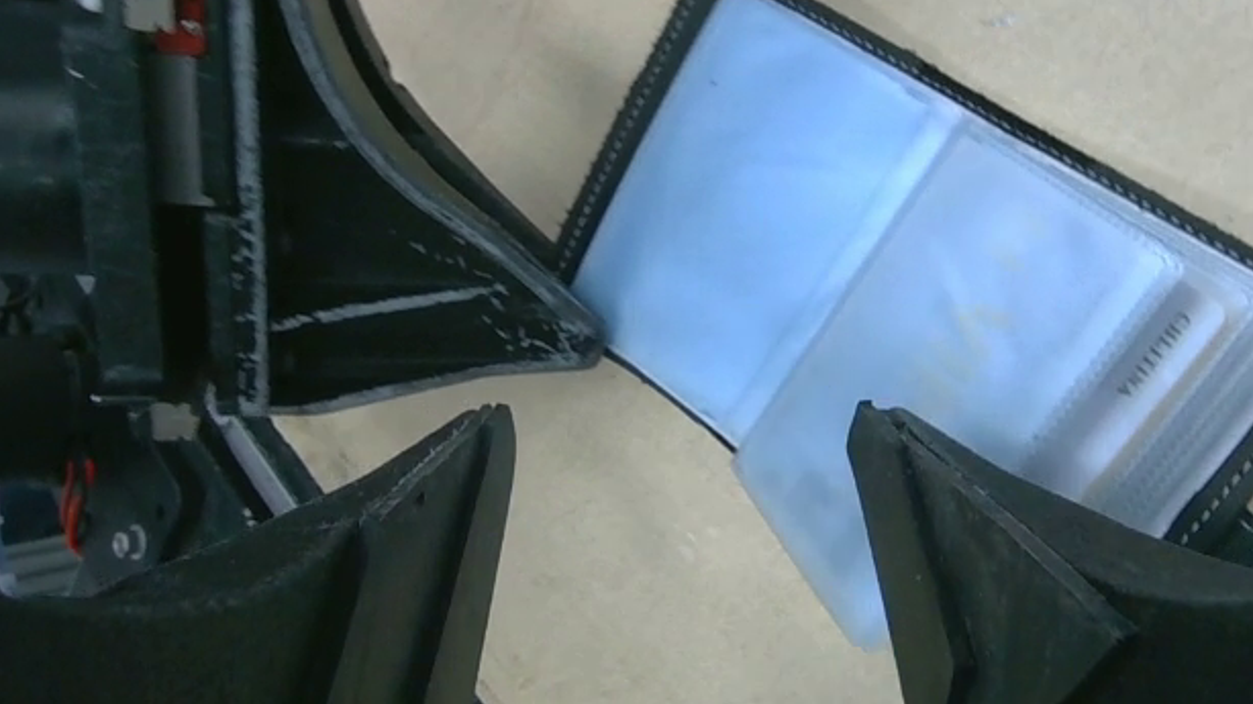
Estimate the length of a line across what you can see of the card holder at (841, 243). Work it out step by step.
Actual size ~ 15.6 cm
Opposite edges: (589, 181), (1223, 540)
Size in pixels = sqrt((1223 - 589)**2 + (540 - 181)**2) = 729 px
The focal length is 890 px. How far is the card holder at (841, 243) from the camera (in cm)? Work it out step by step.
Depth = focal length * actual size / size in pixels = 890 * 15.6 / 729 = 19.0 cm
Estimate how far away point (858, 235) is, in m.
0.194
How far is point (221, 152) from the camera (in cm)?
15.6
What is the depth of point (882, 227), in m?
0.191
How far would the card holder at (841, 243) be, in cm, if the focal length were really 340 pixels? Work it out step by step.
Depth = focal length * actual size / size in pixels = 340 * 15.6 / 729 = 7.3 cm
